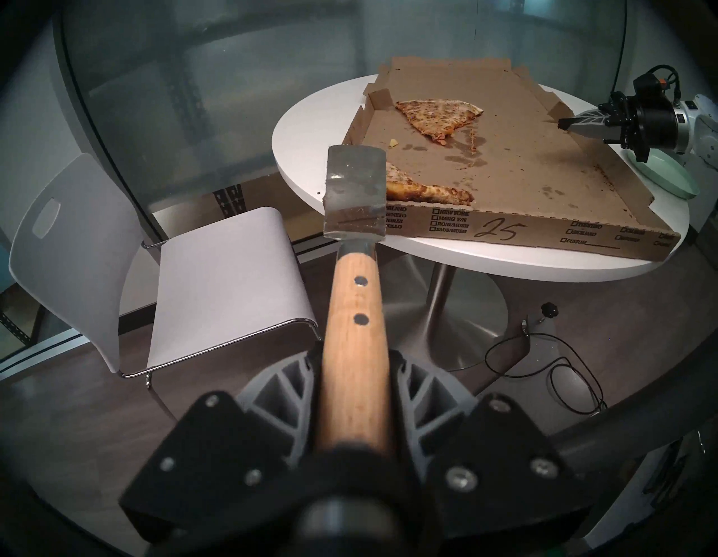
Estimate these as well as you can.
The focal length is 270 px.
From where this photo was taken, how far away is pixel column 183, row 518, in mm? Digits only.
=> 40
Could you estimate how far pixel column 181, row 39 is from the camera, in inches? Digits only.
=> 23.4
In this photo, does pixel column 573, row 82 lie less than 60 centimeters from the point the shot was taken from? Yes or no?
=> no
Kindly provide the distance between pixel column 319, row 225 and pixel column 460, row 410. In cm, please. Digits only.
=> 133.0
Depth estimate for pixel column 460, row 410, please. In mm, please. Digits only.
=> 77
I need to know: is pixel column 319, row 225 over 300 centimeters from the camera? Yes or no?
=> no
